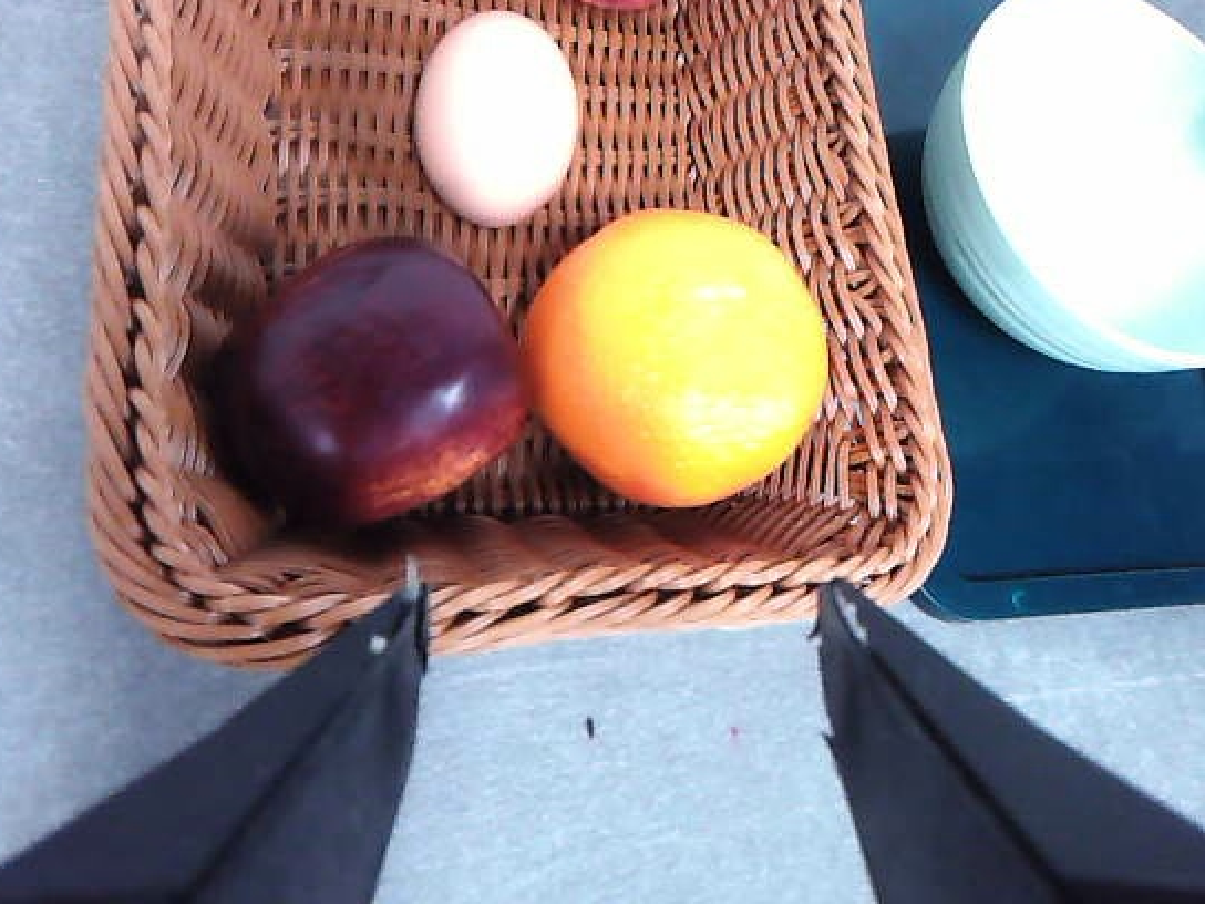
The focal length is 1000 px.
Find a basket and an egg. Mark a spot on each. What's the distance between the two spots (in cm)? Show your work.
Basket: at (160, 262), depth ≈ 20.6 cm
Egg: at (497, 118), depth ≈ 26.4 cm
Difference across the image ≈ 7.5 cm
Depth difference = 26.4 - 20.6 = 5.8 cm
Distance = sqrt(difference across the image^2 + depth difference^2) = sqrt(7.5^2 + 5.8^2) = 9.5 cm
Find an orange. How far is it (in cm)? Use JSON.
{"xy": [676, 357], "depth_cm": 23.6}
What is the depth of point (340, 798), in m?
0.094
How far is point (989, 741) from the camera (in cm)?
8.8
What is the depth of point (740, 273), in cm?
24.8
